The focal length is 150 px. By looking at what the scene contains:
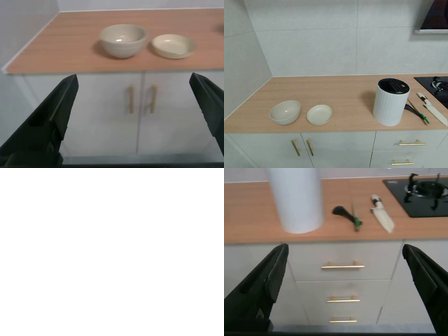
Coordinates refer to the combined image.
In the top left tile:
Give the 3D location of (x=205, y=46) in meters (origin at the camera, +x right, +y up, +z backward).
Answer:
(0.325, 0.132, -0.500)

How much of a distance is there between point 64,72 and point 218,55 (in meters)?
0.474

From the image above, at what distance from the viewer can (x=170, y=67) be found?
0.412m

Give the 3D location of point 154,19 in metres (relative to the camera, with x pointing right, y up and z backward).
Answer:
(0.197, 0.297, -0.684)

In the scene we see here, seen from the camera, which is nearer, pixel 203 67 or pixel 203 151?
pixel 203 67

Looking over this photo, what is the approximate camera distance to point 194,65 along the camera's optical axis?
0.416m

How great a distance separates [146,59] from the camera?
1.453ft

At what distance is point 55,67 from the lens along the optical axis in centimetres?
43.8

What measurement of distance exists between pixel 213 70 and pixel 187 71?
2.81 inches

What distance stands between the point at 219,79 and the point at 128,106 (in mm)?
290

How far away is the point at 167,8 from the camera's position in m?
0.790

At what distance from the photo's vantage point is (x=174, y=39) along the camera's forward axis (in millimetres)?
512

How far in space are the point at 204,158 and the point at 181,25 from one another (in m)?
0.682

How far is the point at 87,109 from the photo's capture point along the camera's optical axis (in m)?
0.525

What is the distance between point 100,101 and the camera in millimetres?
499

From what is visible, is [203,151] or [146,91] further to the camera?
[203,151]
